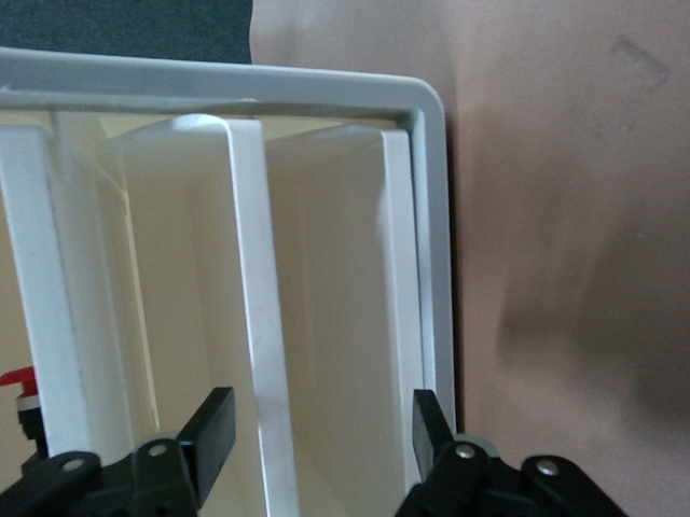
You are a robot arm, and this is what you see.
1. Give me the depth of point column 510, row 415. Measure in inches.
6.6in
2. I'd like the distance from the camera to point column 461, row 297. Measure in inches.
7.5in
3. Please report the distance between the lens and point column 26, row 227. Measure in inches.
5.0in
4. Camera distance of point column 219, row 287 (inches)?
7.6in
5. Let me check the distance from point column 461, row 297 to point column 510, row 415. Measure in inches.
2.1in
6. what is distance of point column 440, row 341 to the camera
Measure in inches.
7.5in
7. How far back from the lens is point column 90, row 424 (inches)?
5.4in
